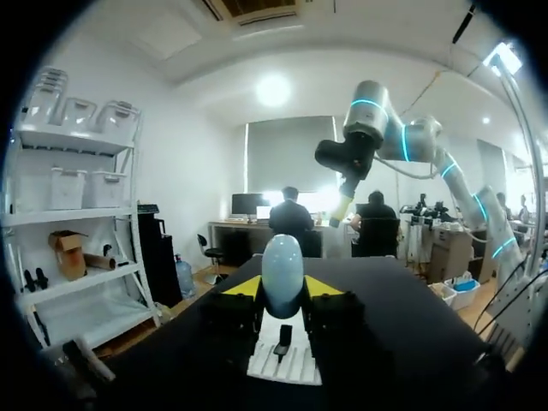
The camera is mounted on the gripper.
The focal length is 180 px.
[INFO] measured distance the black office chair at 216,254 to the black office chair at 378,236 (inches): 69.4
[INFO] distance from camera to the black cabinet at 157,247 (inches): 51.2
